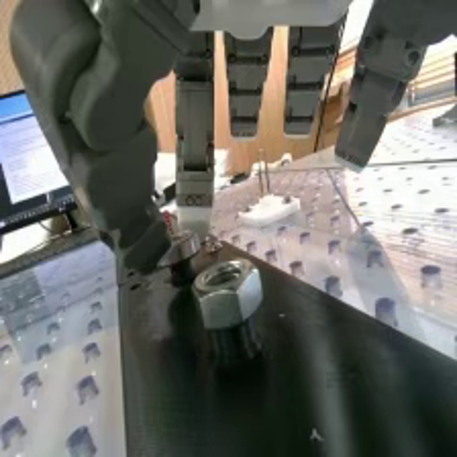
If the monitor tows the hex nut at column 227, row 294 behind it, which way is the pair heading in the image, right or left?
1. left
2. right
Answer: 1
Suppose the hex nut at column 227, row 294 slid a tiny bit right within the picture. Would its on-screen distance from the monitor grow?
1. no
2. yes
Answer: 2
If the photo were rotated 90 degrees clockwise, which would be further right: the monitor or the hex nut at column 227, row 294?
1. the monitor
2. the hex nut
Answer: 1
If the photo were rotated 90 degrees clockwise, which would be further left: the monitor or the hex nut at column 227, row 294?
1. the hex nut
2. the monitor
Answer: 1
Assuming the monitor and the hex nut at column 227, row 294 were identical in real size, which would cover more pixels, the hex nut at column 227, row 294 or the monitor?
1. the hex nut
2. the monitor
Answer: 1
